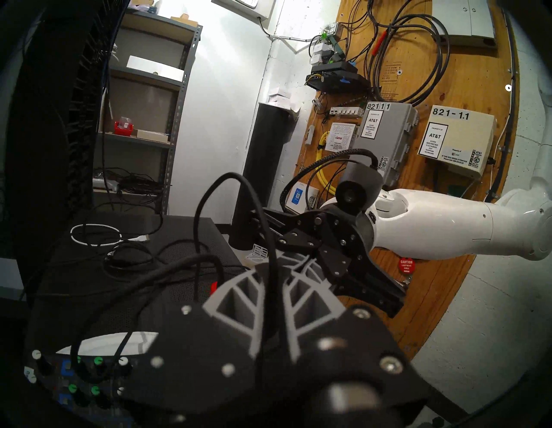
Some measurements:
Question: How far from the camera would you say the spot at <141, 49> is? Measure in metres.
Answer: Around 1.158 m.

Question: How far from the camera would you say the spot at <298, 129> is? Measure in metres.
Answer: Around 1.644 m.

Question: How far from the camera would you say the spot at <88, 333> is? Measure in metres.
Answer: Around 0.187 m.

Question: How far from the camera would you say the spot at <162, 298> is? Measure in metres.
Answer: Around 0.278 m.

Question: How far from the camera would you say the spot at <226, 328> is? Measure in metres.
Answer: Around 0.070 m.

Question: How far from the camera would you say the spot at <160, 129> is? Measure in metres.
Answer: Around 1.437 m.

